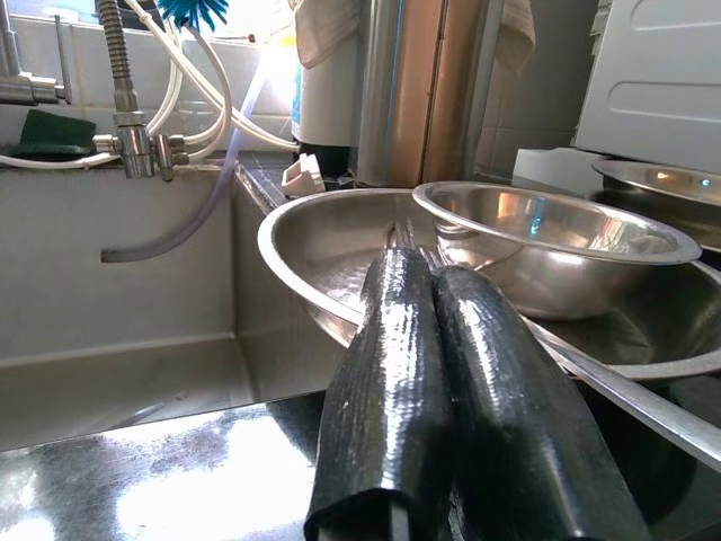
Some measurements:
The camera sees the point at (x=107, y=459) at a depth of 11 cm.
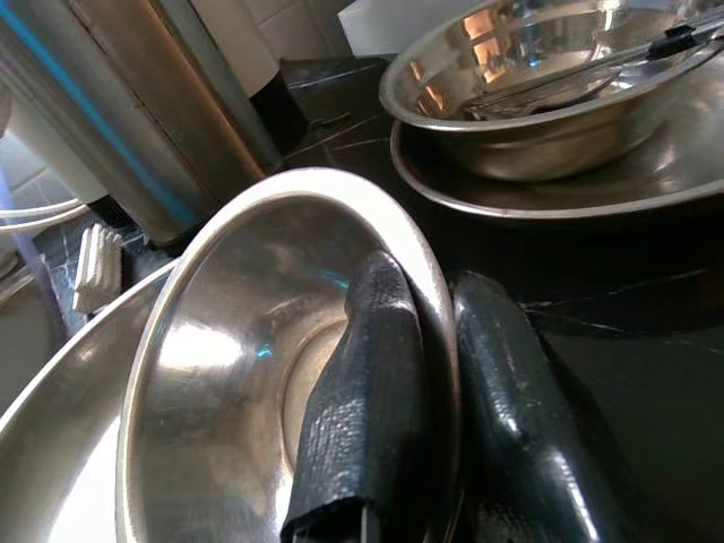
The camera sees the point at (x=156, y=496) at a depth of 13 cm.
